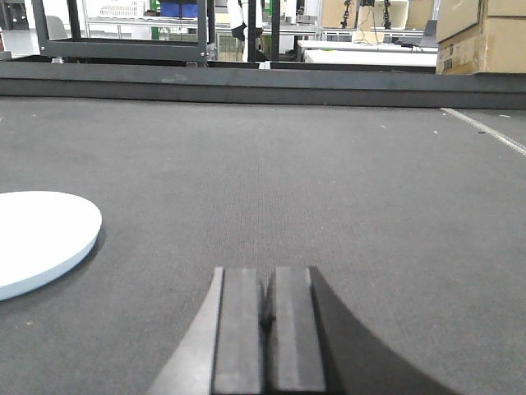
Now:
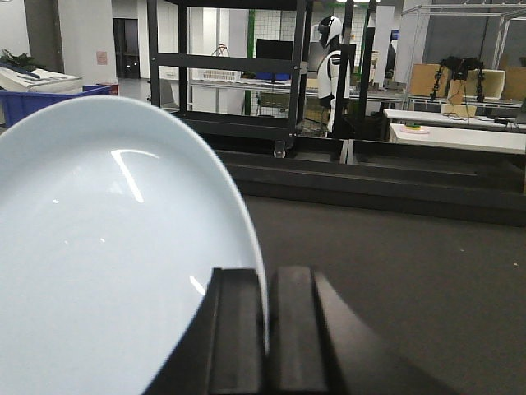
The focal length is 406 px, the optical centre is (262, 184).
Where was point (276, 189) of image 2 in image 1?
[189, 90]
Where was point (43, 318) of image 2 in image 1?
out of view
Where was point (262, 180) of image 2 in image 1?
[172, 80]
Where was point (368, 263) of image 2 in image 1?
[293, 143]
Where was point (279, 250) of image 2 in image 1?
[197, 140]
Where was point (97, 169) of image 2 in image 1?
out of view
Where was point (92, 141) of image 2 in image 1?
out of view
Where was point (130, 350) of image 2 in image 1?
out of view
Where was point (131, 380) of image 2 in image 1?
out of view
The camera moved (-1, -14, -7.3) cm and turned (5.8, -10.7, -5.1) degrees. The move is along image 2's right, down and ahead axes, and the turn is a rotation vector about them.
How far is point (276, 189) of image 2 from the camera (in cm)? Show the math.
In image 1: (189, 90)
Lens distortion: small
With the camera's turn undone = (189, 90) rotated by (-5.8, 10.7, 5.1) degrees = (273, 131)
Shift in y = 131 - 189 = -58 px
Pixels from centre = 131 - 184 = -53 px
Depth = (focal length * move down - pixels from centre * move ahead) / shift = (406 * (-14) - (-53) * (-7.3)) / (-58) = (-5684 - 386.9) / (-58) = -6070.9 / (-58) = 104.7 cm
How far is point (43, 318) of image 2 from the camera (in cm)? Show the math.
In image 1: out of view, so can't triangulate
Depth ≈ 17.0 cm
